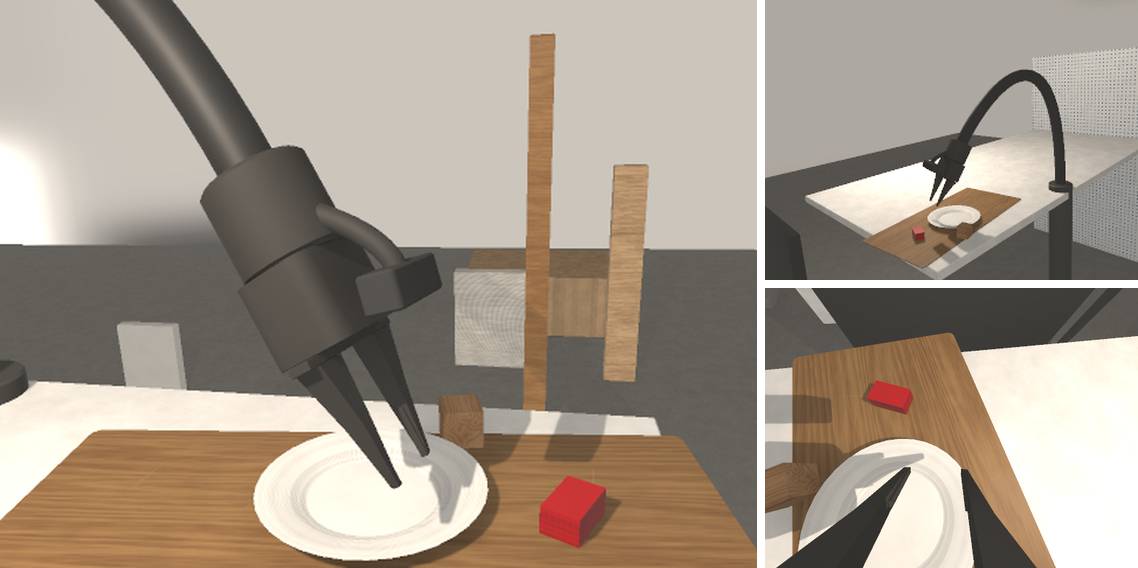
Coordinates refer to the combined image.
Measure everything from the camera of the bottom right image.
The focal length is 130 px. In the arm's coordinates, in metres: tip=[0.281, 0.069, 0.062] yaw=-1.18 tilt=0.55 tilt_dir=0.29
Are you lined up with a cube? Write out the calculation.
Cube: at (790, 484)
Spot straight below the gripper: (937, 469)
Error right in the picture ≈ -0.130 m
Error up in the picture ≈ -0.017 m
Picture right, in the arm's axes = (cos(yaw), sin(yaw)) = (cos(-1.18), sin(-1.18)) = (0.381, -0.925)
Picture up, in the arm's axes = (-sin(yaw), cos(yaw)) = (0.925, 0.381)
Move = error right × picture right + error up × picture up = -0.130 × (0.381, -0.925) + (-0.017) × (0.925, 0.381) = (-0.065, 0.114) m
Target = tip + move = (0.281, 0.069) + (-0.065, 0.114) = (0.216, 0.183) m
Distance to move = √((-0.065)² + 0.114²) = 0.131 m
Lined up (within 0.02 m)? 0.131 ≥ 0.02, so no
